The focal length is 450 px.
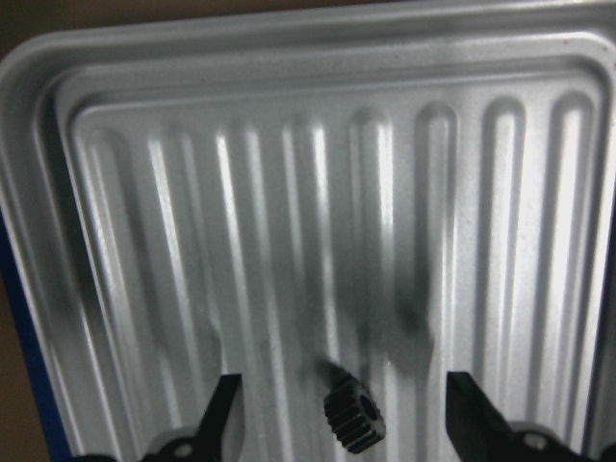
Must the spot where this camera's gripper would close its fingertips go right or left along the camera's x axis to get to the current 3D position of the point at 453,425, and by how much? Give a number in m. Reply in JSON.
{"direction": "right", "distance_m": 0.034}

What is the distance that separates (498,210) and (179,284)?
0.356 feet

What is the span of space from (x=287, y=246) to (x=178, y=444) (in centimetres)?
6.7

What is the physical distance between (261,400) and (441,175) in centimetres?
10.3

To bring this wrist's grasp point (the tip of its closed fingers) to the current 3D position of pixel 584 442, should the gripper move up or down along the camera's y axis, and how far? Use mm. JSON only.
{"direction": "down", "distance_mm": 25}

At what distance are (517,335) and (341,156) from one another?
3.53 inches

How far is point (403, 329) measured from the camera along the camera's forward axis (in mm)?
157

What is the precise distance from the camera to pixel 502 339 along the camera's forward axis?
159 millimetres

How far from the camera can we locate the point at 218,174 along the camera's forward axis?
142mm

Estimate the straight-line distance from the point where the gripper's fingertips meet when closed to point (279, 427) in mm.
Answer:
31

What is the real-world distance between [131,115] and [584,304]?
163mm

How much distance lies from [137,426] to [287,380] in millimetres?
61

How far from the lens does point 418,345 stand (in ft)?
0.522

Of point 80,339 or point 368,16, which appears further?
point 80,339

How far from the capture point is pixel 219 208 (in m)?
0.145

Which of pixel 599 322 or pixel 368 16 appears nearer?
pixel 368 16

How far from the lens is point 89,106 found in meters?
0.135

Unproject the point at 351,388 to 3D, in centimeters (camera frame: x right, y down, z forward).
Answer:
(1.5, 5.5, 15.6)

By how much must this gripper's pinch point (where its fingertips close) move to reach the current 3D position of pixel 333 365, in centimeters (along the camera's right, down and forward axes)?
(-0.3, -0.9, 0.2)

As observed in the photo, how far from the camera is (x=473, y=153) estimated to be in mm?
139

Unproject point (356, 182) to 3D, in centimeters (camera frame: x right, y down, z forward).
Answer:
(1.5, -1.5, 14.2)

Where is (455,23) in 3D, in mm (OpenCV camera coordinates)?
(41, -59, 126)

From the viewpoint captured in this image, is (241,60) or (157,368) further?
(157,368)

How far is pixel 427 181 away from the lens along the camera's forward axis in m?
0.142

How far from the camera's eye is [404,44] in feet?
0.425
